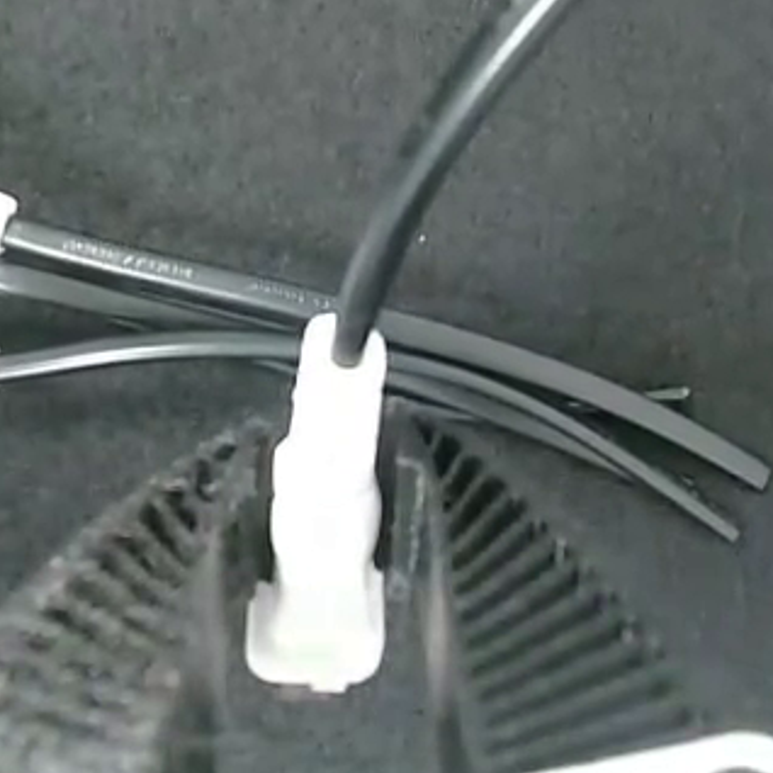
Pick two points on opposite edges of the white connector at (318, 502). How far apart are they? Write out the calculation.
True size: about 1.2 cm
Edges: (274, 502), (381, 503)
Size in the image = sqrt((381 - 274)^2 + (503 - 502)^2) = 107 px
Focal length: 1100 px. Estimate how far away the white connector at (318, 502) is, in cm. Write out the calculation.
Distance from the camera = focal length * true size / size in the image = 1100 * 1.2 / 107 = 12.3 cm
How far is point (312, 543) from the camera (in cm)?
11.9
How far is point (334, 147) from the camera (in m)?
0.190
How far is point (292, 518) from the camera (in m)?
0.119
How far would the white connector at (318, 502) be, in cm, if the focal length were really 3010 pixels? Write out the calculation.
Distance from the camera = focal length * true size / size in the image = 3010 * 1.2 / 107 = 33.8 cm
